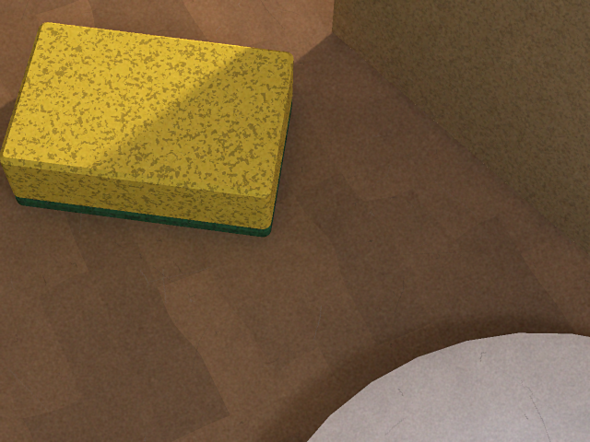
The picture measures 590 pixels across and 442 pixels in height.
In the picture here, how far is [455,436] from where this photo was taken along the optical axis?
0.393 metres

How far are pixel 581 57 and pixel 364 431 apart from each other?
0.488ft

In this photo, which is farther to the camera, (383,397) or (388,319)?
(388,319)

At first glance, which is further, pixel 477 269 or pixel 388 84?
pixel 388 84

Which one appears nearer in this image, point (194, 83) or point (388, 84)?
point (194, 83)

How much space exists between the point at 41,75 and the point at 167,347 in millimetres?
118

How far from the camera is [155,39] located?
1.448ft

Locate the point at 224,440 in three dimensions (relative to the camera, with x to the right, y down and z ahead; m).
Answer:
(-0.026, 0.081, 0.402)

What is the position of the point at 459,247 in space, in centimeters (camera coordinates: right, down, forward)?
(6.6, 1.1, 44.0)

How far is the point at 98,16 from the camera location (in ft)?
1.611

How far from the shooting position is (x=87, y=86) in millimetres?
430

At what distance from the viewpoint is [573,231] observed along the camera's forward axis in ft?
1.431

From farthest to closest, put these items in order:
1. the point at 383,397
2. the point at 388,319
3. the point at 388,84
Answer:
the point at 388,84, the point at 388,319, the point at 383,397

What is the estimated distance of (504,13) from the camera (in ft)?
1.253

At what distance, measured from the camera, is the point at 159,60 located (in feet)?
1.433

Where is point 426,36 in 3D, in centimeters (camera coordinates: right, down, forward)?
(5.2, -7.3, 43.0)

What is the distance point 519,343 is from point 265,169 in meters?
0.114

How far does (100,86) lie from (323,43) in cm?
10.8

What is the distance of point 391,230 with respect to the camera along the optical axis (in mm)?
443

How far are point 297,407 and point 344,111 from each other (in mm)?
133

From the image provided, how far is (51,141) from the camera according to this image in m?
0.418

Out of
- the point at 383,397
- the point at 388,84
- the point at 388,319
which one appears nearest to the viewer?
the point at 383,397

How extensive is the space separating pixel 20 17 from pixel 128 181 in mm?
123
